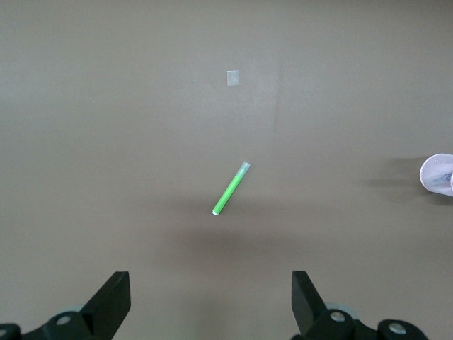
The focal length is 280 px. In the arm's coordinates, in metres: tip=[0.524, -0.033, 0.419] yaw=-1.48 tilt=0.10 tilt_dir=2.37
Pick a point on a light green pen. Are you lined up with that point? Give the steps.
Light green pen: at (245, 166)
Where the gripper would land: (238, 172)
Gap right in the image ≈ 0.015 m
Gap up in the image ≈ 0.012 m
Image right, in the arm's axes = (cos(yaw), sin(yaw)) = (cos(-1.48), sin(-1.48)) = (0.091, -0.996)
Image up, in the arm's axes = (-sin(yaw), cos(yaw)) = (0.996, 0.091)
Move = gap right × image right + gap up × image up = 0.015 × (0.091, -0.996) + 0.012 × (0.996, 0.091) = (0.013, -0.014) m
Goal = tip + move = (0.524, -0.033) + (0.013, -0.014) = (0.537, -0.047) m
Length of the move = √(0.013² + (-0.014)²) = 0.019 m
Lined up (within 0.02 m)? 0.019 < 0.02, so yes
